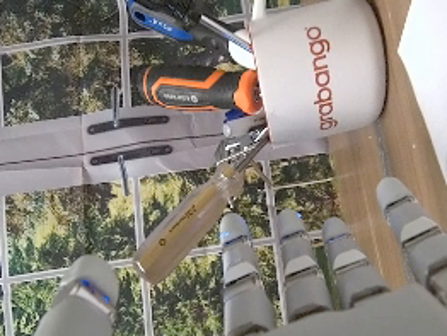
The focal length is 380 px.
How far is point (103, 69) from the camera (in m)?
0.59
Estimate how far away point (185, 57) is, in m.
0.60
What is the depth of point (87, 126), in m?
0.58
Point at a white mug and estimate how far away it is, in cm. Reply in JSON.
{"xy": [318, 63], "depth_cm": 25.8}
